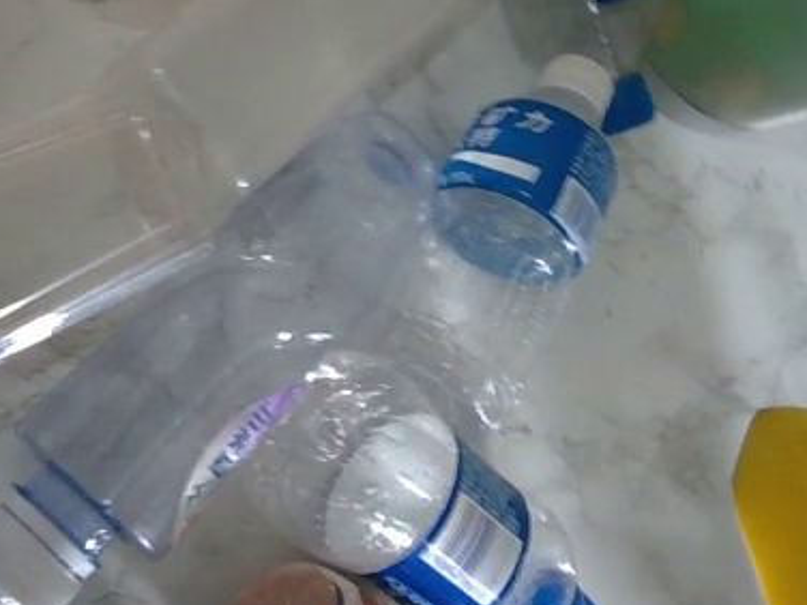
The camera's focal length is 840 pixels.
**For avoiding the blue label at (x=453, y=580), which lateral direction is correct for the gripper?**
left

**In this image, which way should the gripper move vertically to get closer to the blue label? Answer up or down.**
down

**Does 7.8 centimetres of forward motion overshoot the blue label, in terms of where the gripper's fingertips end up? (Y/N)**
N

